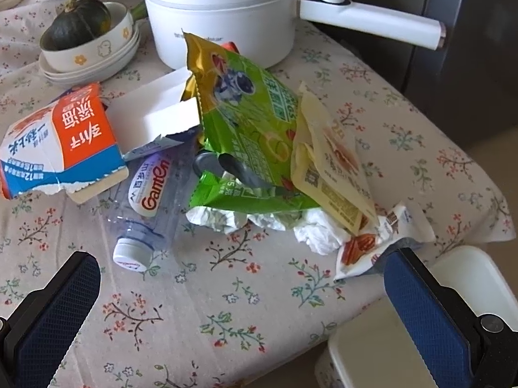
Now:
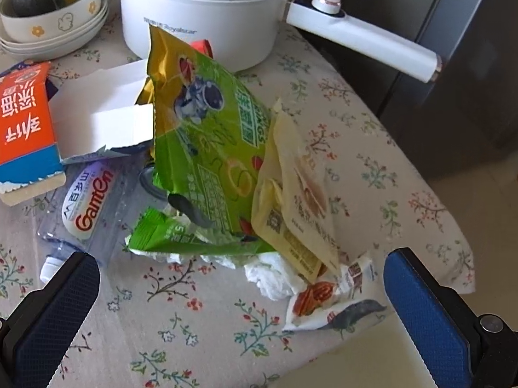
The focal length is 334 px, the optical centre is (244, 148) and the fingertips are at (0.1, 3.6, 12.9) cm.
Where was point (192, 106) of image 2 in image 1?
[228, 92]
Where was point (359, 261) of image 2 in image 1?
[394, 210]
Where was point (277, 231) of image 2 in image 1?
[315, 186]
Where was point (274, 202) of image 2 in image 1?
[309, 161]
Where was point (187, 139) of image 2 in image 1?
[228, 115]
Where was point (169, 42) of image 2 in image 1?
[202, 44]
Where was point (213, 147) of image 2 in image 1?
[251, 123]
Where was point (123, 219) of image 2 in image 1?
[181, 203]
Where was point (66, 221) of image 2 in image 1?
[133, 204]
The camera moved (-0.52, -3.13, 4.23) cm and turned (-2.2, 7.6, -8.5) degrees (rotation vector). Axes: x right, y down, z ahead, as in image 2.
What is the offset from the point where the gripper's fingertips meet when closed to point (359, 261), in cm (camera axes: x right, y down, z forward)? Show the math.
Same point in image 1: (394, 210)
Lens distortion: significant, but it mostly cancels in the depth
Without the rotation = (394, 210) rotated by (2.2, -7.6, 8.5) degrees = (334, 211)
Parallax in y = 211 - 261 = -50 px
Pixels from centre = 211 - 148 = 63 px
Depth = (focal length · move down - pixels from centre · move ahead) / parallax = (334 · (-3.13) - 63 · 4.23) / (-50) = (-1045.42 - 266.49) / (-50) = -1311.91 / (-50) = 26.2 cm
Right of the camera ≈ 9.8 cm
Down from the camera ≈ 9.6 cm
Offset = (right, down, depth) - fingertips = (9.8, 9.6, 26.2) - (0.1, 3.6, 12.9) = (9.7, 6.0, 13.3) cm
Between the fingers? no
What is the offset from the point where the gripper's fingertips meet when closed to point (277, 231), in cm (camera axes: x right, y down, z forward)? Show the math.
Same point in image 1: (315, 186)
Lens distortion: small
Without the rotation = (315, 186) rotated by (2.2, -7.6, 8.5) degrees = (264, 179)
Parallax in y = 179 - 231 = -52 px
Pixels from centre = 179 - 148 = 31 px
Depth = (focal length · move down - pixels from centre · move ahead) / parallax = (334 · (-3.13) - 31 · 4.23) / (-52) = (-1045.42 - 131.13) / (-52) = -1176.55 / (-52) = 22.6 cm
Right of the camera ≈ 2.3 cm
Down from the camera ≈ 5.8 cm
Offset = (right, down, depth) - fingertips = (2.3, 5.8, 22.6) - (0.1, 3.6, 12.9) = (2.2, 2.2, 9.7) cm
Between the fingers? no
